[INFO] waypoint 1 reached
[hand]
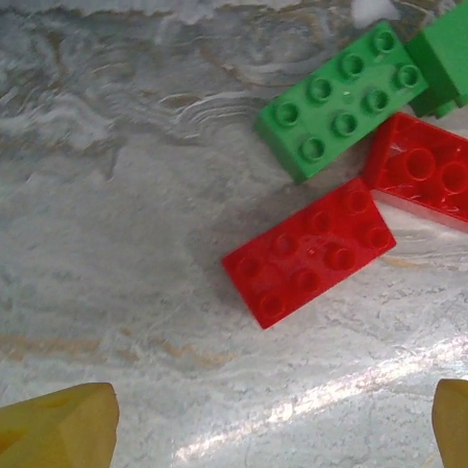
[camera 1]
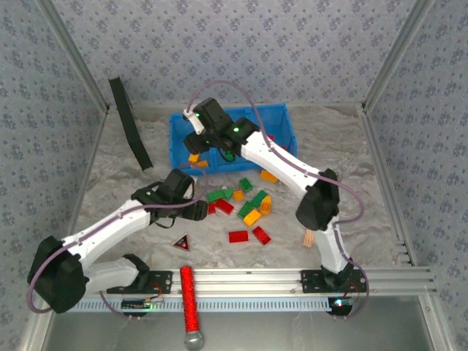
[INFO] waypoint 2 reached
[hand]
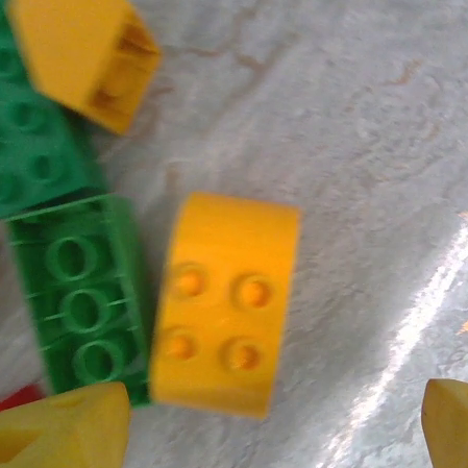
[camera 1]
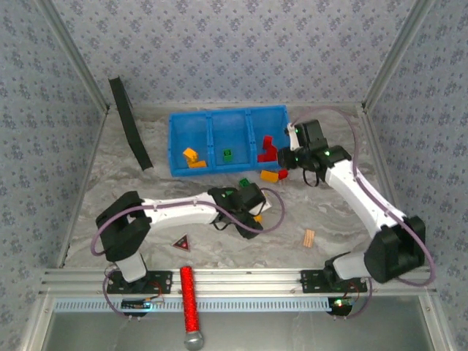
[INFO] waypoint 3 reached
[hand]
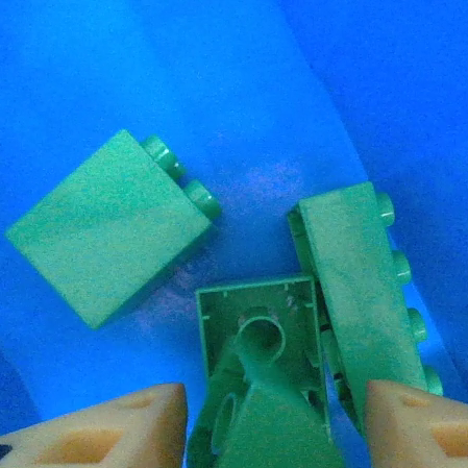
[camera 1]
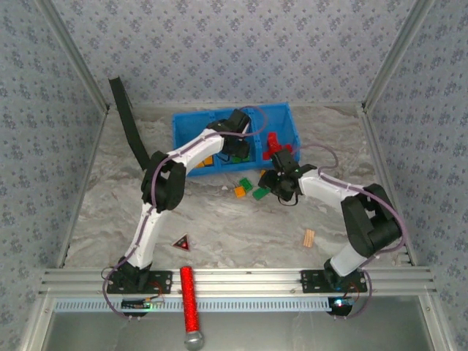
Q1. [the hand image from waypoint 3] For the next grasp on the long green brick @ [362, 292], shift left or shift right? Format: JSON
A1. {"result": "right"}

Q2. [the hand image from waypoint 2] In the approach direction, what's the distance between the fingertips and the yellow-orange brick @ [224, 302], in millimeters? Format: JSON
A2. {"result_mm": 18}

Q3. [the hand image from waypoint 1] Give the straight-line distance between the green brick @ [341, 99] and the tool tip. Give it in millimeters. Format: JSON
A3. {"result_mm": 116}

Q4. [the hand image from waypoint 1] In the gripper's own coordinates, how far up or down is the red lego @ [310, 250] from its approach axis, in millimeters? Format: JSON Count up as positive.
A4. {"up_mm": 5}

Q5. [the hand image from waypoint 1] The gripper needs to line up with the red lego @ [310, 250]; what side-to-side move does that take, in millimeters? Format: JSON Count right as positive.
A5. {"right_mm": 14}

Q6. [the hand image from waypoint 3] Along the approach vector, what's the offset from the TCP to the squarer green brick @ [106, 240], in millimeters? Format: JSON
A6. {"result_mm": 20}

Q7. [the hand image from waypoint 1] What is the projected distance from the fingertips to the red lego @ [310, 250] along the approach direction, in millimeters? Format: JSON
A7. {"result_mm": 72}

